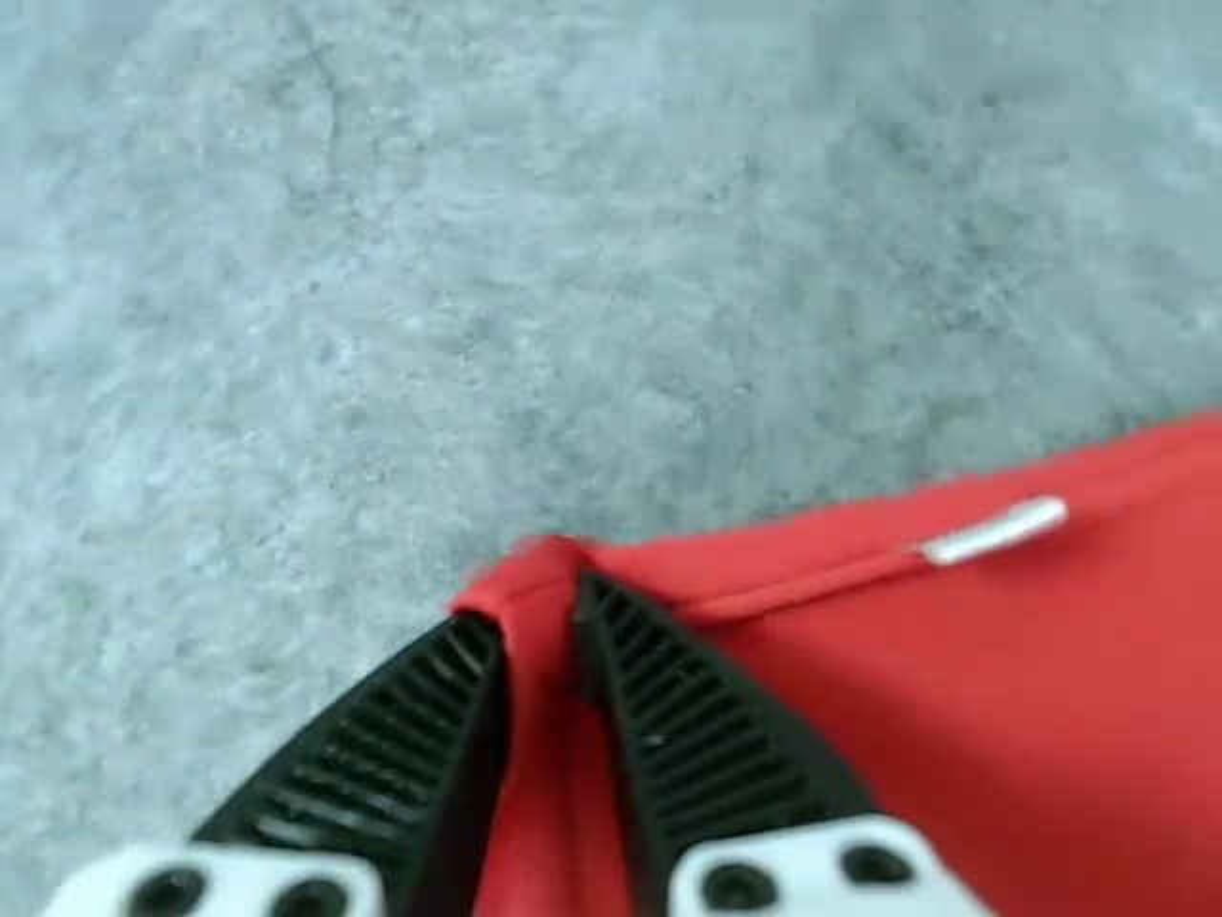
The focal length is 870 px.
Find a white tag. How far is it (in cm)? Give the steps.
Location: (995, 530)
Opposite edges: (929, 560), (1066, 502)
Size in pixels = √((1066 - 929)² + (560 - 502)²) = 149 px
Physical size ≈ 1.7 cm
Depth = focal length · physical size / size in pixels = 870 · 1.7 / 149 = 9.9 cm
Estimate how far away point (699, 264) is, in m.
0.116
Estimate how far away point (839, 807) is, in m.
0.081
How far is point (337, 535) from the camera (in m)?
0.120
